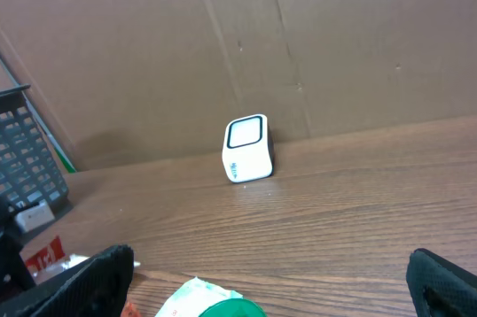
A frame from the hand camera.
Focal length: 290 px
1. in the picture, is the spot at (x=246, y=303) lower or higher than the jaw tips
lower
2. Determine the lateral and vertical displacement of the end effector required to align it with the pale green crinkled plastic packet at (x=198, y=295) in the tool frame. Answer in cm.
7.6 centimetres to the left, then 18.0 centimetres down
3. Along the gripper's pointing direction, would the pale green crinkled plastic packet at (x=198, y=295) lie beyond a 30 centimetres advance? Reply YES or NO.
NO
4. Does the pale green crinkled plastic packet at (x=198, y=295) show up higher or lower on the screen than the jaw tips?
lower
